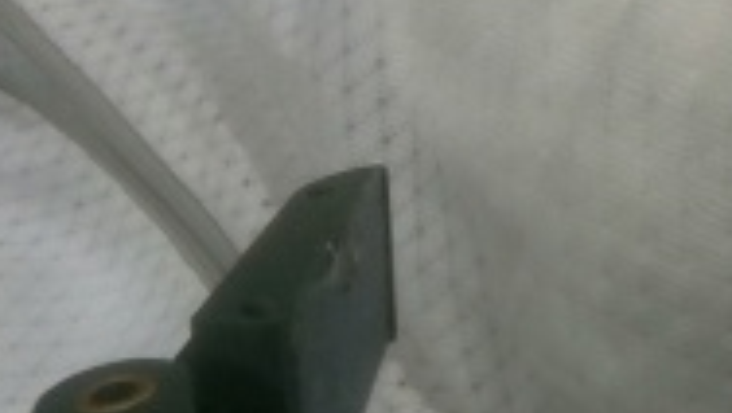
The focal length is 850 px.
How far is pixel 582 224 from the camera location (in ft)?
0.494

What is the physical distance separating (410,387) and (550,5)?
0.266 ft

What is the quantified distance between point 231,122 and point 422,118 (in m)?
0.056

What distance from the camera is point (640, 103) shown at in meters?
0.144

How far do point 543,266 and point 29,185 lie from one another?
12.9cm

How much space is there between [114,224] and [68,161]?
22mm

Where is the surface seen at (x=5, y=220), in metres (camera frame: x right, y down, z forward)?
(-0.081, 0.003, 0.218)

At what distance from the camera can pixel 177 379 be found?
0.228 ft

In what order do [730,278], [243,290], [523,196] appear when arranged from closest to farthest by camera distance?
[243,290]
[730,278]
[523,196]

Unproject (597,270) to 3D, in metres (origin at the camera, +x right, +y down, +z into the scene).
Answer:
(0.042, 0.012, 0.150)

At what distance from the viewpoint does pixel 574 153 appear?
0.151 m

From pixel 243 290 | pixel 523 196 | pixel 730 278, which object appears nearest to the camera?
pixel 243 290

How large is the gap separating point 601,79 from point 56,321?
0.129m

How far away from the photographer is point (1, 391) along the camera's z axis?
7.65 inches

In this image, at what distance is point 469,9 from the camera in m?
0.163

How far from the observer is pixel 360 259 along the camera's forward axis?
9.1 cm

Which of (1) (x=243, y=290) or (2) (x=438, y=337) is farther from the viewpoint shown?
(2) (x=438, y=337)

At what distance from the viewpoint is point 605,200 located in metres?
0.148

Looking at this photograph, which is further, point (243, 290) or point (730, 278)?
point (730, 278)

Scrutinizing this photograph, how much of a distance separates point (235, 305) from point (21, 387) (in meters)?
0.137

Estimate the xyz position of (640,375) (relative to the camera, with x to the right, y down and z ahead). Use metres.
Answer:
(0.048, 0.030, 0.144)

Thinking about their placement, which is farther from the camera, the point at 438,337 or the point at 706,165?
the point at 438,337

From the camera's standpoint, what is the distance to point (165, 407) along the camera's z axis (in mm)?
67
